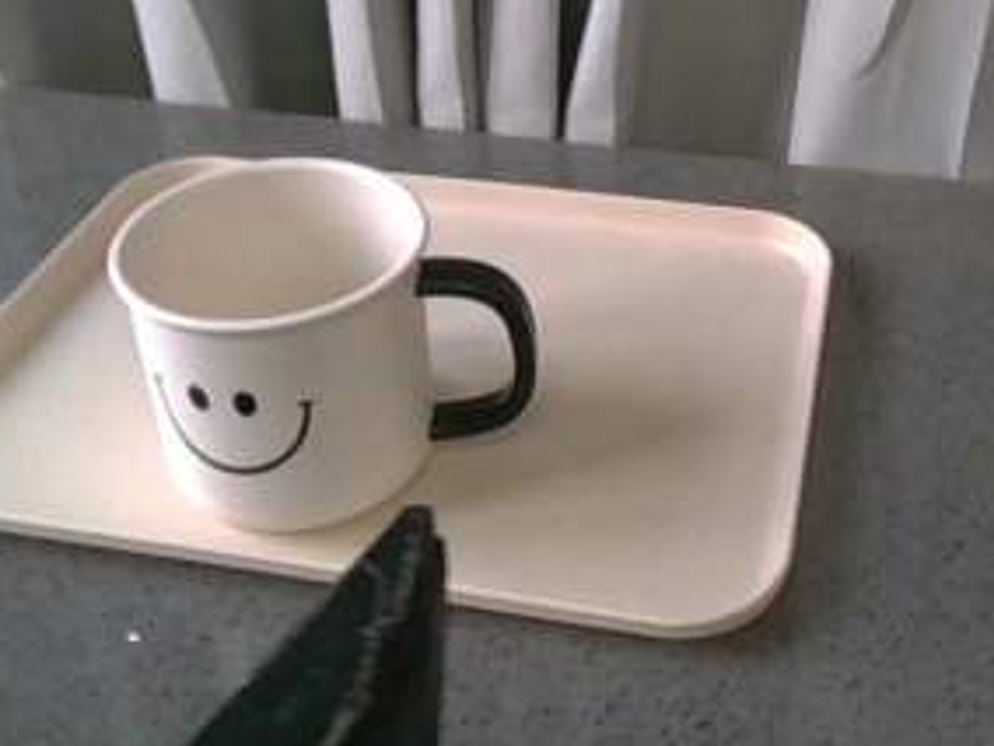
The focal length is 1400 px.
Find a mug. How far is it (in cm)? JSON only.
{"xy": [271, 281], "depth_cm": 46.7}
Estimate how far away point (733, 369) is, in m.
0.51
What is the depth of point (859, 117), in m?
0.61
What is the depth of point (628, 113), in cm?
64.1
